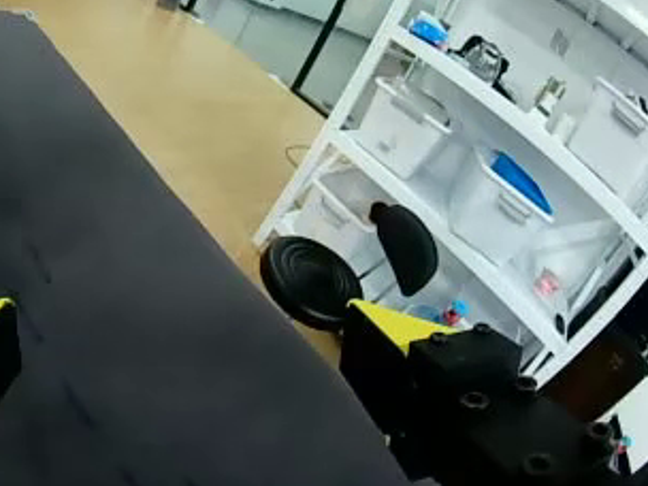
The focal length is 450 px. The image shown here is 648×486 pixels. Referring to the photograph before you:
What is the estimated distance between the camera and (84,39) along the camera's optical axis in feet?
7.634

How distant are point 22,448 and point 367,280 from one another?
1221mm

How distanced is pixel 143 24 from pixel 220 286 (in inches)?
133.56

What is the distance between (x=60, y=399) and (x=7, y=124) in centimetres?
31.4

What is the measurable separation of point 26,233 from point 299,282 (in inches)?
35.29

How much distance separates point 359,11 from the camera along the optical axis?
3.192 metres

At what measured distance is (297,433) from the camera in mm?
340

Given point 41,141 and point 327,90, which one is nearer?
point 41,141

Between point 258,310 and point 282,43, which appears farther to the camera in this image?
point 282,43

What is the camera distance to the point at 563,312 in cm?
144.4

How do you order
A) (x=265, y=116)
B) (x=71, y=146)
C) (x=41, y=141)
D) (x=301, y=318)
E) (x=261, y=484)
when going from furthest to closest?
(x=265, y=116)
(x=301, y=318)
(x=71, y=146)
(x=41, y=141)
(x=261, y=484)

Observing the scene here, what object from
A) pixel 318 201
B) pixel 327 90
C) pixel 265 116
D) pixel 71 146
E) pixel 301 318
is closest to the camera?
pixel 71 146

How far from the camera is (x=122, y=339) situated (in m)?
0.306

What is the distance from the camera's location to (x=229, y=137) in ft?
7.816

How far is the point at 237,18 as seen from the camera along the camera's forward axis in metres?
3.720

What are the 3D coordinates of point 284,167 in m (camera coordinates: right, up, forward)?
(-0.220, 0.422, 2.492)

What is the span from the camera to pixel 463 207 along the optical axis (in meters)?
1.373

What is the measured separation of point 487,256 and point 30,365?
135.0cm

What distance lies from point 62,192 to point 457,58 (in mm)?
1320

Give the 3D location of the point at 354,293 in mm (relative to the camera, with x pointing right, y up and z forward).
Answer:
(89, -140, 1254)

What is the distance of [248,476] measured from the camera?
11.35 inches

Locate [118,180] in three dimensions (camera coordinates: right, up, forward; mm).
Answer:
(-211, 62, 427)

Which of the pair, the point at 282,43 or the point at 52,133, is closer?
the point at 52,133
